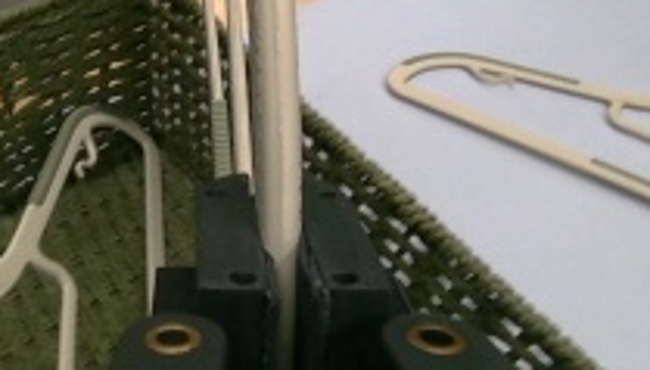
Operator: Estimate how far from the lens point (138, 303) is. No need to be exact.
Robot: About 13 in.
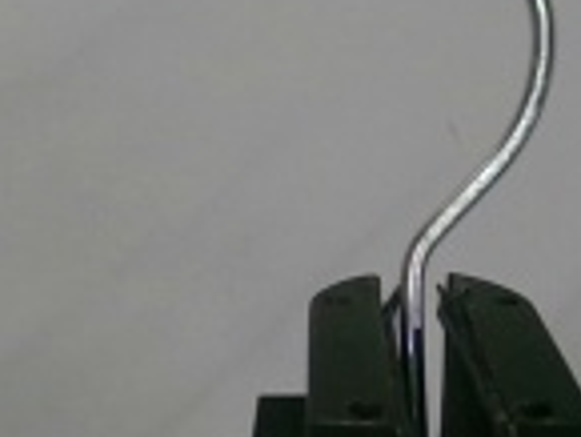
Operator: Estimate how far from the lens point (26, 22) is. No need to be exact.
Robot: About 9 in.
